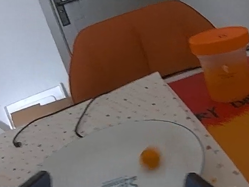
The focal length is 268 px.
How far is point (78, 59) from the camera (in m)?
0.762
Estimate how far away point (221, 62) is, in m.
0.377
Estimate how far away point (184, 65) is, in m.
0.768
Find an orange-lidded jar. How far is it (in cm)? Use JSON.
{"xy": [224, 64], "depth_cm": 37.7}
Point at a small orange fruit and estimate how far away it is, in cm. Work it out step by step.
Pixel: (150, 156)
Edges: (150, 147), (150, 170)
Size in pixels = 170 − 147 = 23 px
Actual size ≈ 2.8 cm
Depth = focal length × actual size / size in pixels = 268 × 2.8 / 23 = 32.6 cm
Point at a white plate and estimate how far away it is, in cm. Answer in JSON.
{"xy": [180, 140], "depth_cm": 29.9}
